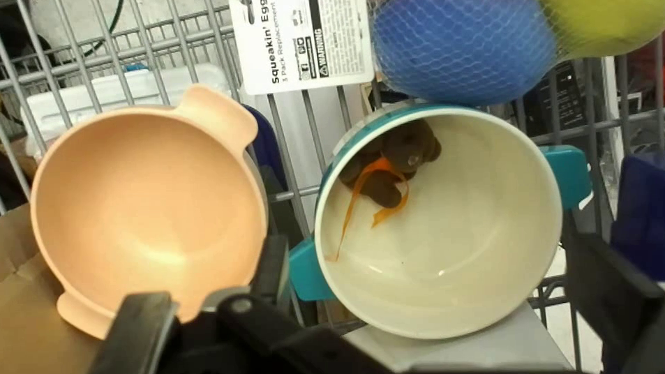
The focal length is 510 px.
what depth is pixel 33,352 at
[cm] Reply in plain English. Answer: The estimated depth of pixel 33,352 from the camera is 25.8 cm.
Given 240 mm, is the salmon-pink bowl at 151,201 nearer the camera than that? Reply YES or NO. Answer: NO
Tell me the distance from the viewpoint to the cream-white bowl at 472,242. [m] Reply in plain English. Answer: From where the picture was taken, the cream-white bowl at 472,242 is about 0.318 m away.
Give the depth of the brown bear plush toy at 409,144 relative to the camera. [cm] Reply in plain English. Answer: From the lens, the brown bear plush toy at 409,144 is about 27.7 cm away.
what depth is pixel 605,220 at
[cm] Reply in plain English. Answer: The camera sees pixel 605,220 at a depth of 31.8 cm.
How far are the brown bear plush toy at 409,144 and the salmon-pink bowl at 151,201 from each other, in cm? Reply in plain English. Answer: Taking depth into account, the brown bear plush toy at 409,144 and the salmon-pink bowl at 151,201 are 15.7 cm apart.
